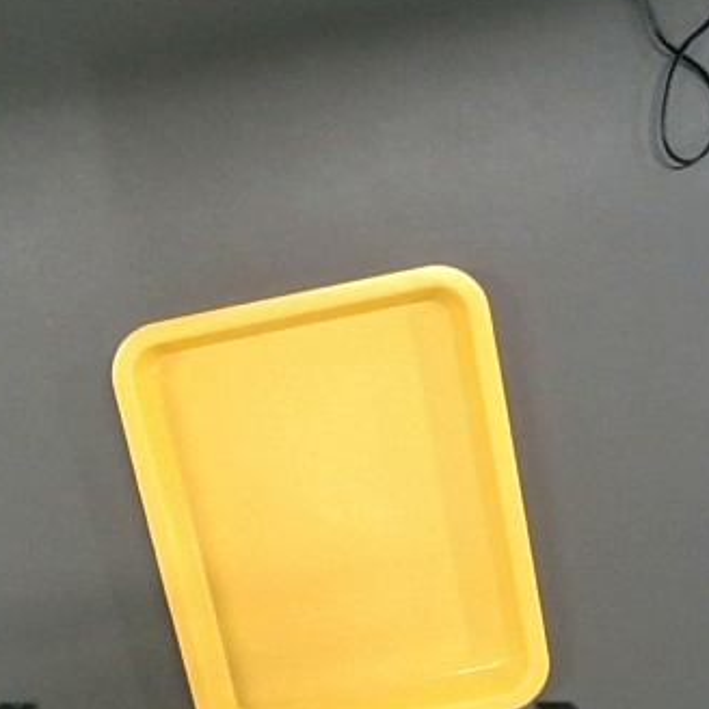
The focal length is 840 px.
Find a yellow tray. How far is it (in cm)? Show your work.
Pixel: (331, 511)
Opposite edges: (157, 551), (520, 479)
Apparent size = √((520 − 157)² + (551 − 479)²) = 370 px
Physical size ≈ 26.5 cm
Distance = focal length × physical size ÷ apparent size = 840 × 26.5 ÷ 370 = 60.2 cm
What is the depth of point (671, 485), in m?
0.620
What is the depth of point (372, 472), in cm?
61.8
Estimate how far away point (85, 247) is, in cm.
59.8
